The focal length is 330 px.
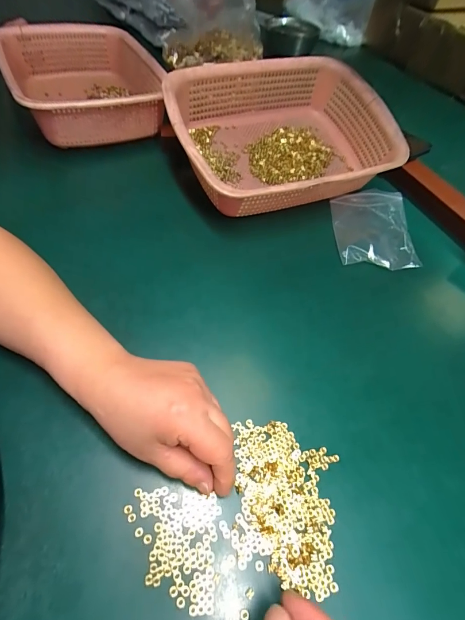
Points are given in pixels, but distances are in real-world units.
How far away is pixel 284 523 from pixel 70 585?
145mm

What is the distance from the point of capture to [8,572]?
0.208 meters

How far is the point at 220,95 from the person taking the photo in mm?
470

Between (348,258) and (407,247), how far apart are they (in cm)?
8.1

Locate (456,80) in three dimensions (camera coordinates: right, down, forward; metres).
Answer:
(0.528, -0.543, 0.775)

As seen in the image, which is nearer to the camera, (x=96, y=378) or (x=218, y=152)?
(x=96, y=378)

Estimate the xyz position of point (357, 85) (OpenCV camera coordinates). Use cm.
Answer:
(18.0, -32.2, 47.1)

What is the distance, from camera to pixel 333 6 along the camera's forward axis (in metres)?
0.911

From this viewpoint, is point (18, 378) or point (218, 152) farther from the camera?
point (218, 152)

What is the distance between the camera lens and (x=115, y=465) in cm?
25.2

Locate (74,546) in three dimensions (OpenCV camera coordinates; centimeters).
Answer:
(-10.6, 15.8, 22.0)

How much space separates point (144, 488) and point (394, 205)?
1.476 ft

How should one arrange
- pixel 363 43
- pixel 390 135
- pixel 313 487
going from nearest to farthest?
pixel 313 487, pixel 390 135, pixel 363 43

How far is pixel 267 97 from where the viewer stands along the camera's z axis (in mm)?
506

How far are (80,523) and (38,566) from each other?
0.030 m

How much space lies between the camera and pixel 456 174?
654 millimetres

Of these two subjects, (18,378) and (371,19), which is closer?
(18,378)

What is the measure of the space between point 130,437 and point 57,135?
445 millimetres

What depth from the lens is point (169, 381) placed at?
23.7 centimetres

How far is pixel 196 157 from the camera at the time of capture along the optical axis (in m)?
0.370

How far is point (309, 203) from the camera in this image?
1.533 ft

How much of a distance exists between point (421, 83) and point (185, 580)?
1094mm

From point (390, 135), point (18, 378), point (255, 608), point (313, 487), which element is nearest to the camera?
point (255, 608)
